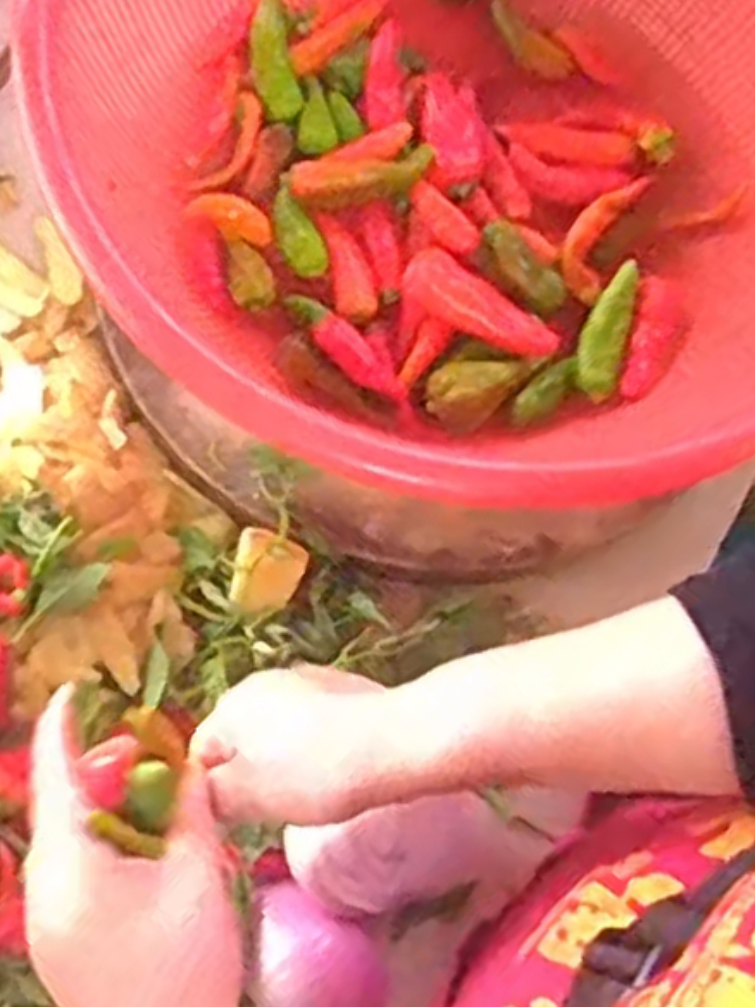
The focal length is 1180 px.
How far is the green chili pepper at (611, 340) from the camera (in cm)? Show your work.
Edge pixels: (626, 261), (596, 403)
Real size ≈ 7.7 cm
Apparent size = √((626 − 596)² + (403 − 261)²) = 145 px
Depth = focal length × real size ÷ apparent size = 1180 × 7.7 ÷ 145 = 62.7 cm
